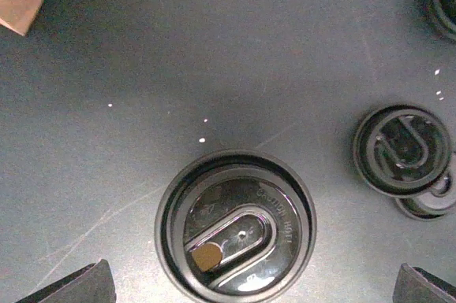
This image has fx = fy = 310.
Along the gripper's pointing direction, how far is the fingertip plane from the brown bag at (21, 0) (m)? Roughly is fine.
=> about 0.18m
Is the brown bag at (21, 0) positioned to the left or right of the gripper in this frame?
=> left
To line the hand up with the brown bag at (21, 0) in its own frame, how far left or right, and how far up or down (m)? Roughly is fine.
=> 0.17m to the left; 0.09m up
